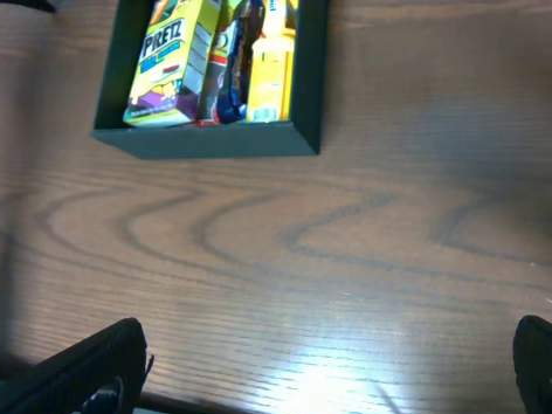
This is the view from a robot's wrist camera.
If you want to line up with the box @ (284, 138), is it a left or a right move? For the box @ (284, 138), it's left.
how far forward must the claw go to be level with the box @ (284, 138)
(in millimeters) I'd say 261mm.
